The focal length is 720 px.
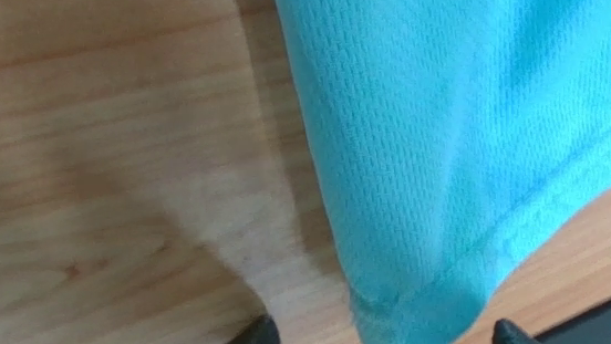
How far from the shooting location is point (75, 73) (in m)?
0.105

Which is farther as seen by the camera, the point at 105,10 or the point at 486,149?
the point at 486,149

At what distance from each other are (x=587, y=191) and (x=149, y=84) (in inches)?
3.94

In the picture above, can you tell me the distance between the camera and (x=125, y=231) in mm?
122

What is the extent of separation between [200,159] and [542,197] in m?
0.073

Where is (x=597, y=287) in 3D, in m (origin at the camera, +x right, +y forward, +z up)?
(0.087, 0.204, -0.034)

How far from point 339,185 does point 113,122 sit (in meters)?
0.036

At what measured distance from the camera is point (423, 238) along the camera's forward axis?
0.412 ft

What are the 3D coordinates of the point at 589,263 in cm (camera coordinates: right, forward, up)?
(8.1, 19.5, -2.6)

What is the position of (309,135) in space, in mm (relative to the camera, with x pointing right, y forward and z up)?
(1, 117, 6)

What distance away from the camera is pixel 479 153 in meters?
0.133

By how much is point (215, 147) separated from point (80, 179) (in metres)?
0.021

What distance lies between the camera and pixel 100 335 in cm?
13.2

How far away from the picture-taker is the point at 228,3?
109mm

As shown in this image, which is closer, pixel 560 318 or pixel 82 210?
pixel 82 210

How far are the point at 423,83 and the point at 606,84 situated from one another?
5.0 cm

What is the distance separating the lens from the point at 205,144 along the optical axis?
12.0 centimetres

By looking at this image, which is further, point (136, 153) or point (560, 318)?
point (560, 318)

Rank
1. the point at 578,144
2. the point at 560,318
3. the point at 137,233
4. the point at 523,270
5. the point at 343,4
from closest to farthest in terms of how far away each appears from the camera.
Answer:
1. the point at 343,4
2. the point at 137,233
3. the point at 578,144
4. the point at 523,270
5. the point at 560,318

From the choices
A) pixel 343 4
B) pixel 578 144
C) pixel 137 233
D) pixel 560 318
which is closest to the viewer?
pixel 343 4

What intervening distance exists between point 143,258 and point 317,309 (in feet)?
0.142

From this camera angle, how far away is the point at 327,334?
160 mm

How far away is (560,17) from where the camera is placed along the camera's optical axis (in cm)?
12.6
